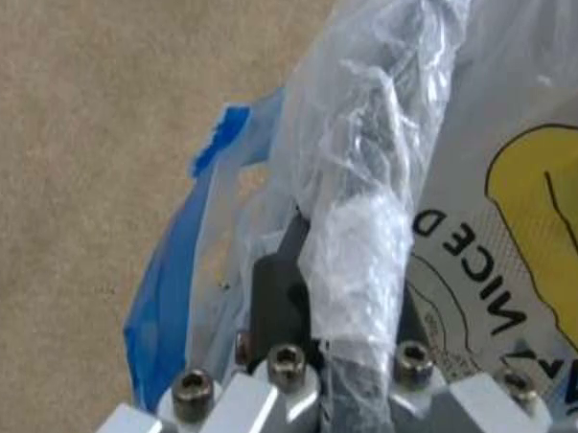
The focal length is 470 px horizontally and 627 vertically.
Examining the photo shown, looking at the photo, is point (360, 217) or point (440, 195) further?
point (440, 195)

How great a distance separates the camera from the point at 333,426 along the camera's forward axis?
9.5cm

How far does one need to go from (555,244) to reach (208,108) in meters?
0.409

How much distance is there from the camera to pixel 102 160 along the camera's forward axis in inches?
18.49

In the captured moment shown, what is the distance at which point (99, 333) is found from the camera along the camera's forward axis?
1.361 ft

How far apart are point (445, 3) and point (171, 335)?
0.425 ft

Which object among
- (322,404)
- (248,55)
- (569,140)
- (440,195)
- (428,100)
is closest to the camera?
(322,404)

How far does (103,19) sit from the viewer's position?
52.3cm

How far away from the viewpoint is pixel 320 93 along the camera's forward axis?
12.8 centimetres

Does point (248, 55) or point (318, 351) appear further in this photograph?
point (248, 55)

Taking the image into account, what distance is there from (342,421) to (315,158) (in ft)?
0.167

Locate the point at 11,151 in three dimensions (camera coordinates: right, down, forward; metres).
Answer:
(-0.260, -0.046, 0.432)

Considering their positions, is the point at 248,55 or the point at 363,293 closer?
the point at 363,293

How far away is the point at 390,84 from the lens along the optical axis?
0.116 meters

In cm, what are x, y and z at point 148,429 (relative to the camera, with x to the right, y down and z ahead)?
(-2.5, 2.9, 8.2)

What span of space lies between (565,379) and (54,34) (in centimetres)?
50.8

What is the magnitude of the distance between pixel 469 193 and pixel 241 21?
0.461m

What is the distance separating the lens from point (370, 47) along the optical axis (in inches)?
4.74

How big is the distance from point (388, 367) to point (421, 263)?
0.159m

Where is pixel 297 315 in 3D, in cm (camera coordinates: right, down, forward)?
(0.2, 1.8, 11.1)

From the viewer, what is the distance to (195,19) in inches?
22.89

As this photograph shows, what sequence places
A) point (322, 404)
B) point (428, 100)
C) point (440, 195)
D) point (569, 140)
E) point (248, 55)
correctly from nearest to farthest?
point (322, 404), point (428, 100), point (569, 140), point (440, 195), point (248, 55)

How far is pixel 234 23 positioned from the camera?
0.608m
